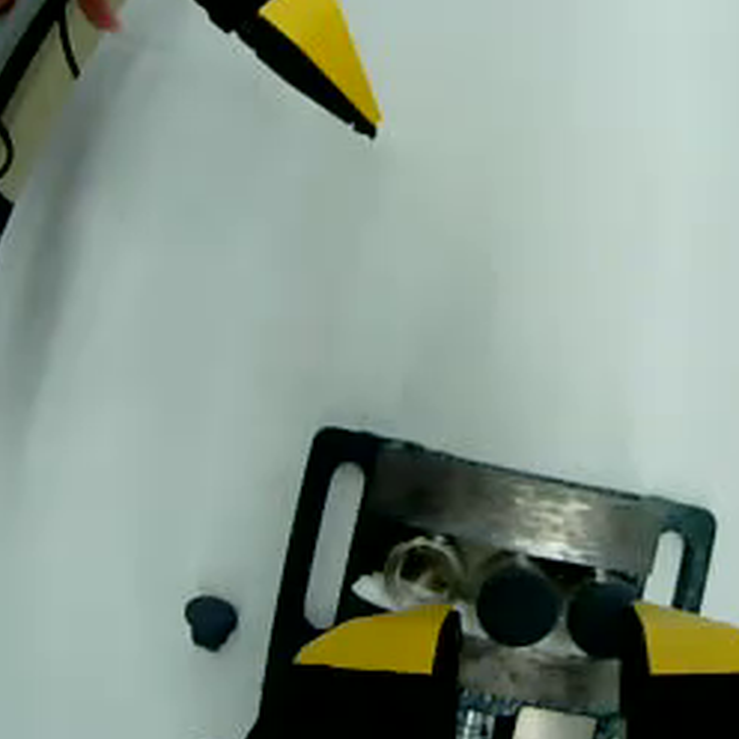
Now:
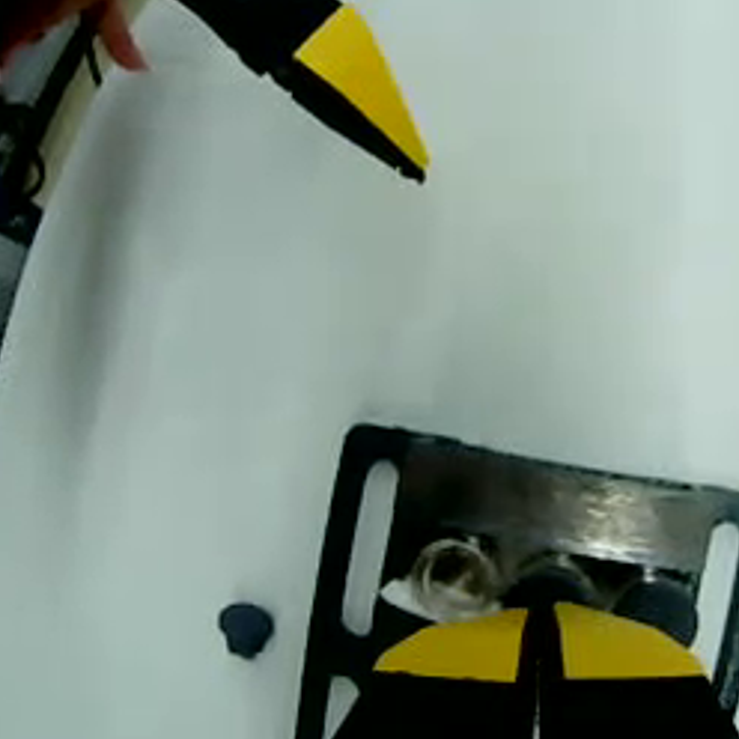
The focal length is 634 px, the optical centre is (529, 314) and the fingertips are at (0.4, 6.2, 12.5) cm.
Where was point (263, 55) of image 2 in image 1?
[230, 11]
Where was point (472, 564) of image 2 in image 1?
[436, 563]
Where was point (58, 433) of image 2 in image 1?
[19, 409]
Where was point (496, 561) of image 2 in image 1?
[461, 560]
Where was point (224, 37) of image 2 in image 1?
out of view
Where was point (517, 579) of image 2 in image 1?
[484, 578]
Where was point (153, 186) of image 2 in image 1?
[114, 161]
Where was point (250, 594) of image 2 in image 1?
[215, 587]
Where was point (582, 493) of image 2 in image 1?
[540, 498]
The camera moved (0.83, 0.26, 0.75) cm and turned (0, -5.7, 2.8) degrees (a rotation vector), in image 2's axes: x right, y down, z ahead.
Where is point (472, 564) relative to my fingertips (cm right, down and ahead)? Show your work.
Match in image 1: (436, 563)
Lens distortion: large, but it has little effect on this depth
Without the rotation = (436, 563) rotated by (0, 5.7, -2.8) degrees = (512, 564)
Disparity in x = 512 − 472 = 40 px
Pixels from centre = 512 − 529 = -17 px
Depth = (focal length × move right − pixels from centre × move ahead) / disparity = (634 × 0.83 − (-17) × 0.75) / 40 = (526.22 − (-12.75)) / 40 = 538.97 / 40 = 13.5 cm
Right of the camera ≈ -1.3 cm
Down from the camera ≈ 5.6 cm
From the fingertips = (right, down, depth) − fingertips = (-1.3, 5.6, 13.5) − (0.4, 6.2, 12.5) = (-1.7, -0.6, 1.0) cm
Between the fingers? maybe
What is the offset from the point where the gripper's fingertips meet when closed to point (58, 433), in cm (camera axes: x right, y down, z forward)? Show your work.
Match in image 1: (19, 409)
Lens distortion: too large to triangulate
Estimated depth ≈ 20.2 cm
Right of the camera ≈ -19.1 cm
Down from the camera ≈ 4.8 cm
From the fingertips = (right, down, depth) − fingertips = (-19.1, 4.8, 20.2) − (0.4, 6.2, 12.5) = (-19.5, -1.4, 7.7) cm
Between the fingers? no
